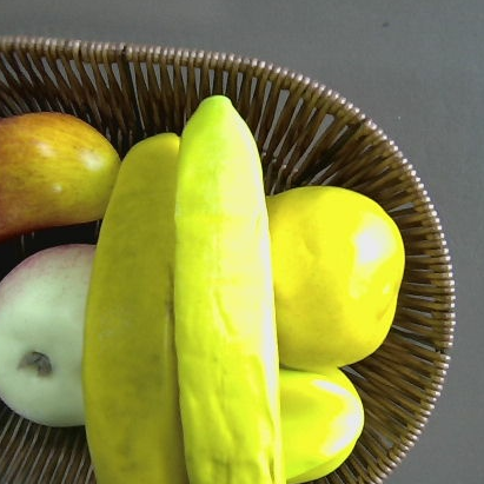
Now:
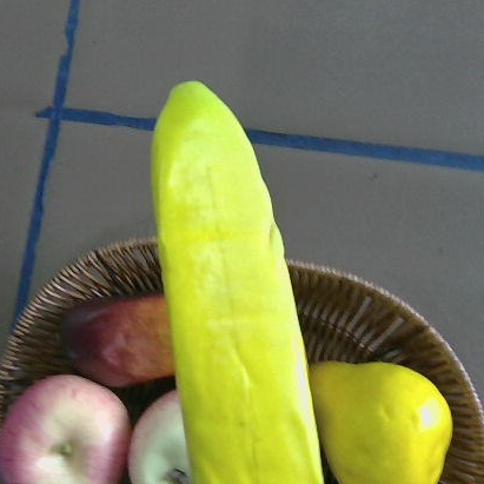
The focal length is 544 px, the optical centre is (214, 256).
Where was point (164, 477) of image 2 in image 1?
[21, 363]
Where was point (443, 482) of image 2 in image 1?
[393, 325]
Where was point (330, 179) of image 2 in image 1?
out of view
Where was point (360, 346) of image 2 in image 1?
[282, 168]
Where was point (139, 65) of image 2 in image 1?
out of view
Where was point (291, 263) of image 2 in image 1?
[169, 51]
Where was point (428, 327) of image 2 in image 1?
[365, 123]
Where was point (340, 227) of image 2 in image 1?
[246, 6]
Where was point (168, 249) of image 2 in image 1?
moved
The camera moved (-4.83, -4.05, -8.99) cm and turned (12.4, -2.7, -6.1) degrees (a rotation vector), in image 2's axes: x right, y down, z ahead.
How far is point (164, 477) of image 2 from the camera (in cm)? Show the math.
Match in image 1: (21, 363)
Lens distortion: small
With the camera's turn undone = (21, 363) rotated by (-12.4, 2.7, 6.1) degrees = (21, 468)
Parallax in x = 21 - 164 = -143 px
Pixels from centre = 21 - 214 = -193 px
Depth = (focal length * move right - pixels from centre * move ahead) / parallax = (544 * (-4.83) - (-193) * (-8.99)) / (-143) = (-2627.52 - 1735.07) / (-143) = -4362.59 / (-143) = 30.5 cm
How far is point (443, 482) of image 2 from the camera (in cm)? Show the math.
Match in image 1: (393, 325)
Lens distortion: small
With the camera's turn undone = (393, 325) rotated by (-12.4, 2.7, 6.1) degrees = (418, 474)
Parallax in x = 418 - 443 = -25 px
Pixels from centre = 418 - 214 = 204 px
Depth = (focal length * move right - pixels from centre * move ahead) / parallax = (544 * (-4.83) - 204 * (-8.99)) / (-25) = (-2627.52 - (-1833.96)) / (-25) = -793.56 / (-25) = 31.7 cm
